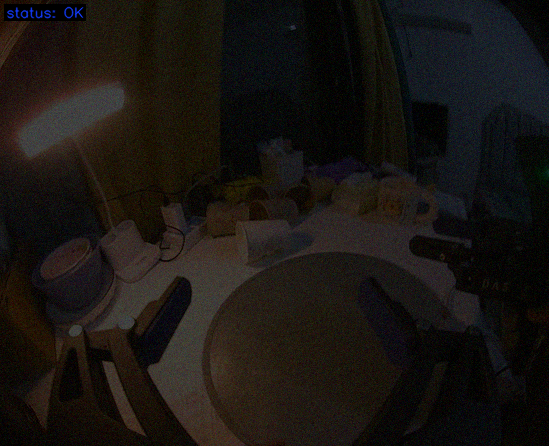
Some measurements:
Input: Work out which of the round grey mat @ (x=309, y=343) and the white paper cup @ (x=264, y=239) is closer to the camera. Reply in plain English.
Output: That's the round grey mat.
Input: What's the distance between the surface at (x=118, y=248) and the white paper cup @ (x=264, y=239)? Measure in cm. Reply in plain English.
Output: Looks like 27.7 centimetres.
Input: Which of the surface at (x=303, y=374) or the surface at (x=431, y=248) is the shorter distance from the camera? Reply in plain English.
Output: The surface at (x=431, y=248), I think.
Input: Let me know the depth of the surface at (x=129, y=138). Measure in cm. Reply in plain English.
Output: Approximately 33.1 centimetres.
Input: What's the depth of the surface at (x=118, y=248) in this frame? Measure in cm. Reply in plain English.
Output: 31.4 centimetres from the camera.
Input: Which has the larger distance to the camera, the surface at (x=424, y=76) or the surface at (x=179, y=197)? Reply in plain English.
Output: Looks like the surface at (x=424, y=76).
